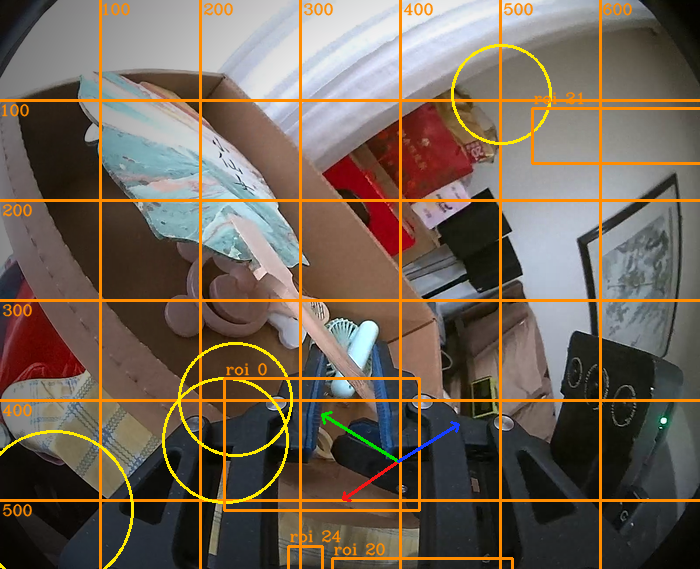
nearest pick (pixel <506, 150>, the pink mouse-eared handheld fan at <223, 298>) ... The pink mouse-eared handheld fan at <223, 298>
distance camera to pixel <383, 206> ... 60.1 cm
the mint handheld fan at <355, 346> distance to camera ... 27.1 cm
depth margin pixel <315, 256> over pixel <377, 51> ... 10.2 cm
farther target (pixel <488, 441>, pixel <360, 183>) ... Pixel <360, 183>
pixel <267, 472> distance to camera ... 4.9 cm
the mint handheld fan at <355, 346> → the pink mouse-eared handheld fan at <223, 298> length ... 14.1 cm
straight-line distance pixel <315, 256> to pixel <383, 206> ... 36.5 cm
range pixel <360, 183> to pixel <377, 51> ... 39.2 cm
